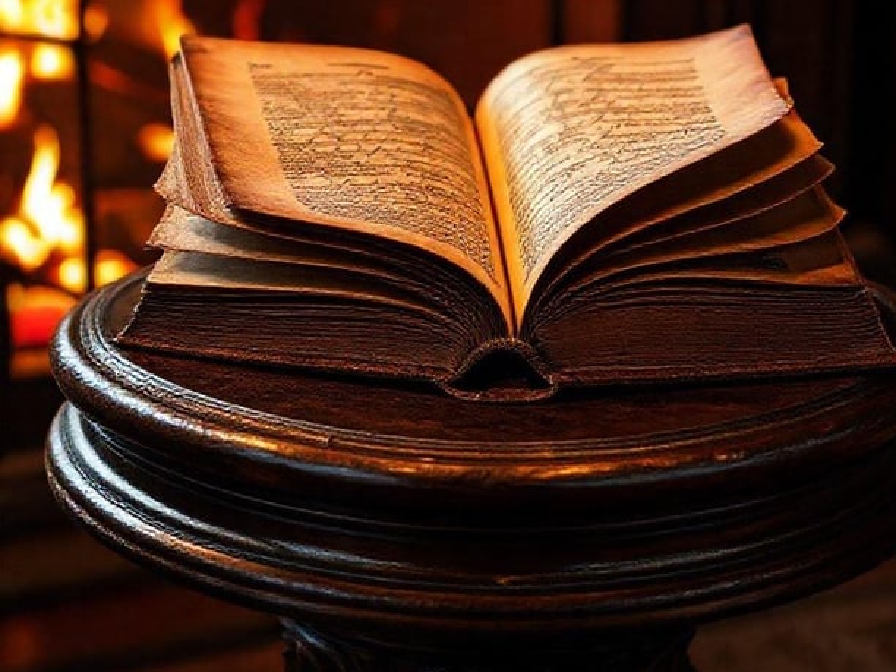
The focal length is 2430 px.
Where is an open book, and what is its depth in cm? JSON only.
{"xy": [501, 220], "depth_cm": 118.7}
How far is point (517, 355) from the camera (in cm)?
108.4
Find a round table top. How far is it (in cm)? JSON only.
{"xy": [489, 486], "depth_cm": 100.2}
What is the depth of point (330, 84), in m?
1.235
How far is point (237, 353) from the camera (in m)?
1.103
